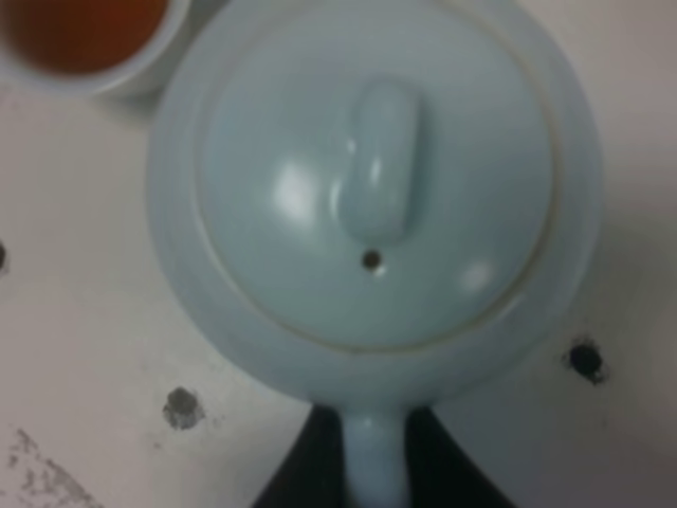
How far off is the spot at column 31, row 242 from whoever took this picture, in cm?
around 19.1 centimeters

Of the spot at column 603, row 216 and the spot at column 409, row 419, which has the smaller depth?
the spot at column 409, row 419

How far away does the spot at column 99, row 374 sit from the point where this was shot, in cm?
around 18.4 centimeters

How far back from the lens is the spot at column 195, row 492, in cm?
around 17.9 centimeters

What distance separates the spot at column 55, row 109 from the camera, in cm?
around 19.5 centimeters

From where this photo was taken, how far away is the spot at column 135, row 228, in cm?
around 18.8 centimeters

